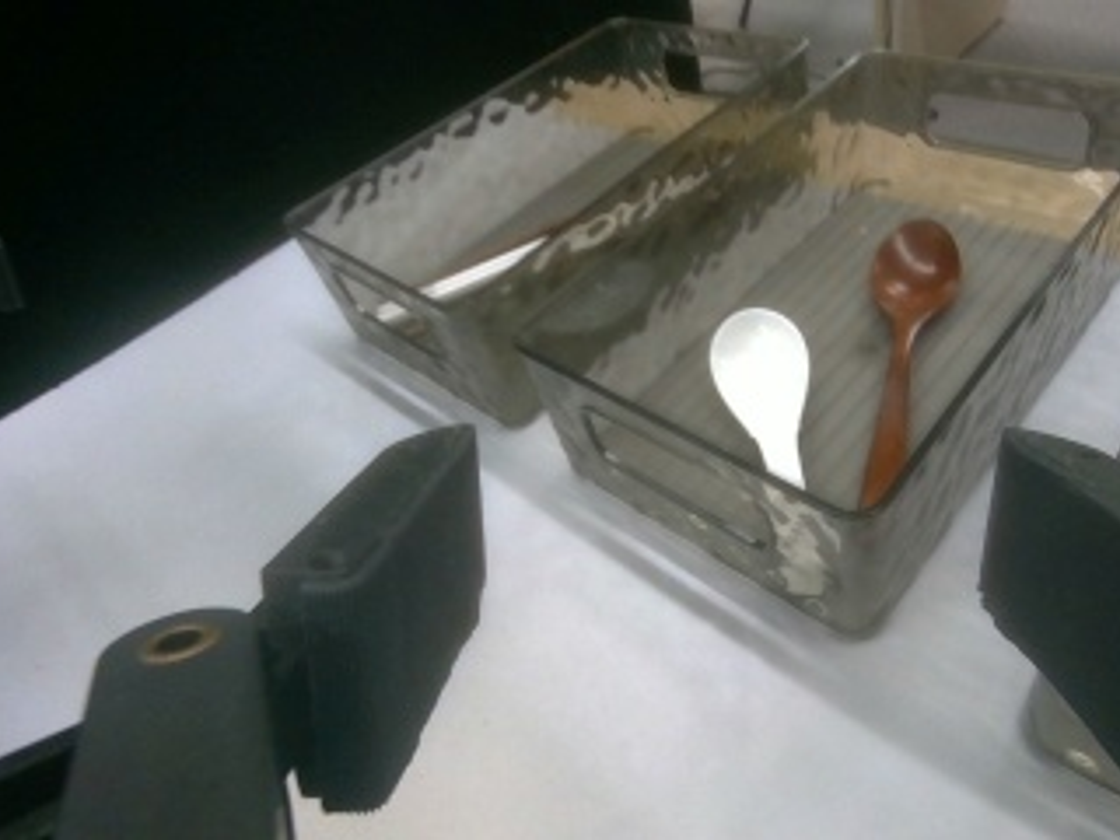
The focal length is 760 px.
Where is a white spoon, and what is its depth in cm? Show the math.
Pixel: (757, 372)
Endpoints: (722, 397), (806, 397)
Span in pixels = 806 - 722 = 84 px
Real span ≈ 3.5 cm
Depth = focal length × real span / span in pixels = 760 × 3.5 / 84 = 31.7 cm
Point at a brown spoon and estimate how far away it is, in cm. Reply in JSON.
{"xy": [911, 285], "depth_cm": 34.8}
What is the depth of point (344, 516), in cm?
7.2
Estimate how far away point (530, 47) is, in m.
0.657
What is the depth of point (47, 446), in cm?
42.3
